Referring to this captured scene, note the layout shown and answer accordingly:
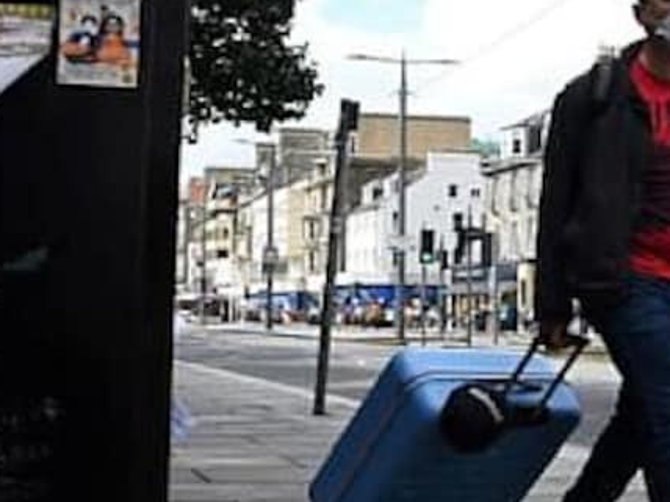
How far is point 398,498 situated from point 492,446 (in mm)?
363

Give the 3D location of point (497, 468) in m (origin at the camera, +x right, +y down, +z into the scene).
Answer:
(0.52, 0.70, 4.99)

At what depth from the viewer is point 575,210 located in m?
4.41

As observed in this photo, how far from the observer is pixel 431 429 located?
4.75m

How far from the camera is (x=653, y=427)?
4.28 meters

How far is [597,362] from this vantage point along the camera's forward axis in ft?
99.3

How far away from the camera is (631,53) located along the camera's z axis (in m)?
4.66

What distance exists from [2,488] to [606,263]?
194cm

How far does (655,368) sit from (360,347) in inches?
1485

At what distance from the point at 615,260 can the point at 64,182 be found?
5.98 ft

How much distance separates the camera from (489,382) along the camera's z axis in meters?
4.86

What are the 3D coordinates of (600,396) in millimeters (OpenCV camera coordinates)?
(2964, 1624, 17258)

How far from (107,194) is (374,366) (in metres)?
24.4

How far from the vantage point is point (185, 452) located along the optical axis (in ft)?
31.6

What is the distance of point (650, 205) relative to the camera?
444 centimetres

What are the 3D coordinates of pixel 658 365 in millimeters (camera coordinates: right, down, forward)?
(899, 317, 4301)

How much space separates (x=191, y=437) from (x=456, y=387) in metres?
6.34

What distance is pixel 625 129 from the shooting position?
4373 millimetres
